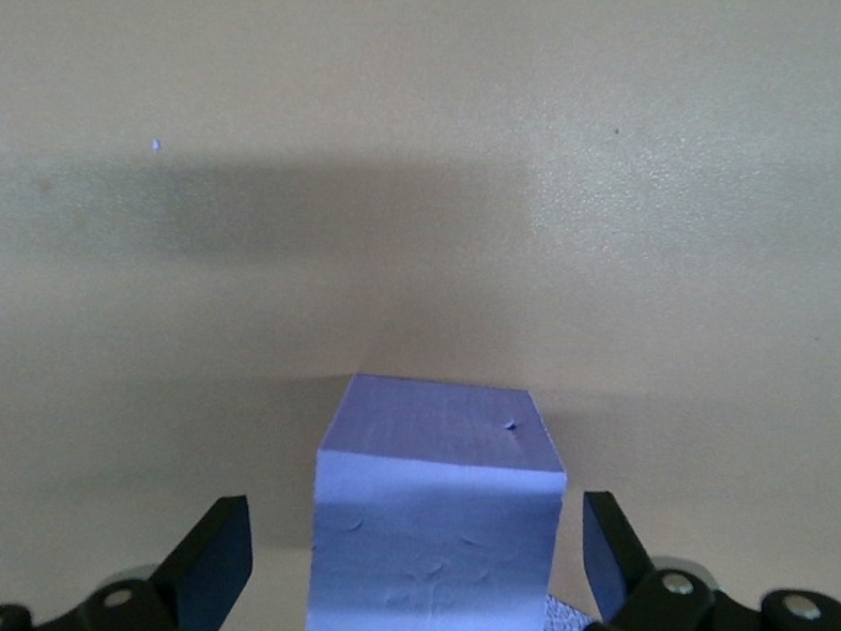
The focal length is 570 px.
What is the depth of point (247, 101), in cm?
17.3
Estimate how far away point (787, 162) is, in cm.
17.9
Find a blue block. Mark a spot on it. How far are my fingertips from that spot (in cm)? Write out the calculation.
Where the fingertips would meet: at (417, 503), depth ≈ 16.4 cm
Blue block: at (440, 478), depth ≈ 13.7 cm
Forward = object depth - fingertip depth = 13.7 - 16.4 = -2.7 cm
Right of the fingertips ≈ 0.7 cm
Down from the fingertips ≈ -1.6 cm
Straight-line distance = √(forward² + right² + down²) = √((-2.7)² + 0.7² + (-1.6)²) = 3.2 cm
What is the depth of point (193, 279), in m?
0.183
